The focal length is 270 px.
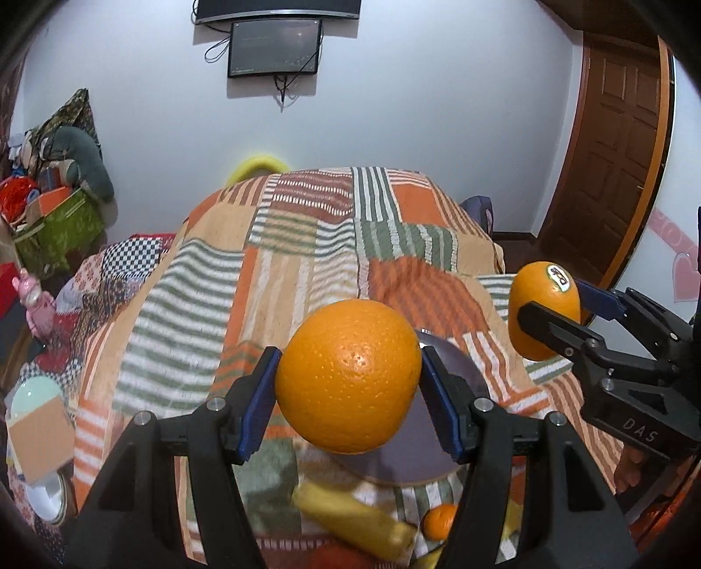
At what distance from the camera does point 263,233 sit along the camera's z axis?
44.3cm

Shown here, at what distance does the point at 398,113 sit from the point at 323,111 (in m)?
0.379

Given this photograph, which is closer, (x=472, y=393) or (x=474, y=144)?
(x=472, y=393)

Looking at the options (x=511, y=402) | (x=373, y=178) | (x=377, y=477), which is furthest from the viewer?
(x=373, y=178)

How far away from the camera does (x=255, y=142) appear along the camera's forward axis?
3.557 feet

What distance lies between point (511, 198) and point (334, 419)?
207.3cm

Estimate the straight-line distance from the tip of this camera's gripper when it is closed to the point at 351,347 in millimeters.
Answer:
47

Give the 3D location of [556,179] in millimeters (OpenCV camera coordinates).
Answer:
(1603, -806, 1539)

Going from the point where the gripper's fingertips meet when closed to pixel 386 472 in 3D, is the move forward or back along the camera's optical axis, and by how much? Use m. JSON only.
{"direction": "forward", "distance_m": 0.056}

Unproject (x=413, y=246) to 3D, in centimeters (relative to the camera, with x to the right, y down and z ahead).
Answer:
(11.2, -6.5, 47.2)

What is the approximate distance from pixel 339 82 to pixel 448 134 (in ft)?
2.172

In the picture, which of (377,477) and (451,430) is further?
(377,477)

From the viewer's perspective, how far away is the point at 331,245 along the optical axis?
0.473 metres

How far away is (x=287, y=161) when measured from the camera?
118.8 cm

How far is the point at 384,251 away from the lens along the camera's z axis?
18.62 inches

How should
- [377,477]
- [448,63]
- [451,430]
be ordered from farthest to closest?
[448,63]
[377,477]
[451,430]

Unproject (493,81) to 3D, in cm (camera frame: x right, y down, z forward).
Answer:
(82.5, -116.5, 107.0)

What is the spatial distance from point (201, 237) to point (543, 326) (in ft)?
1.464

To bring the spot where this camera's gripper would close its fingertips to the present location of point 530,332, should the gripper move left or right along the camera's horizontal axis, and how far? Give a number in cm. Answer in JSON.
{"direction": "right", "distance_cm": 9.6}

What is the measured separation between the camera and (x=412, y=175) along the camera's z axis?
2.338 ft

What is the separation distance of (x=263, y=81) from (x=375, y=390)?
4.265 ft

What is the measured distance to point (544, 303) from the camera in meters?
0.118

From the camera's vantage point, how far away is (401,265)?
0.425 metres

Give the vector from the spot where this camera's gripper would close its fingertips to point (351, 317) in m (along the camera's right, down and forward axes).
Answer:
(0.000, -0.022, -0.035)

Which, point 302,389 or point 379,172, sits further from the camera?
point 379,172

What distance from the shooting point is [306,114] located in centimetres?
105.9

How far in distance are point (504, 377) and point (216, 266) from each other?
43.6cm
